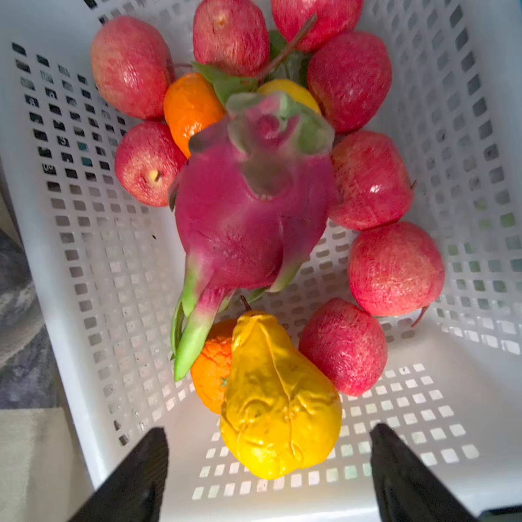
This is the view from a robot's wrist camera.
(1) Is the white basket at (517,429) left or right of the robot hand? Reply in plain English.
Solution: Pretty sure it's right.
(2) According to the camera on the gripper, do we move up or down to point at the pink dragon fruit at (251,216)? Reply in plain English.
Solution: Nudge it up.
(3) How far away from the fingertips is the yellow pear at (274,397), in mm? Reply in plain English.
Solution: 57 mm in a straight line.
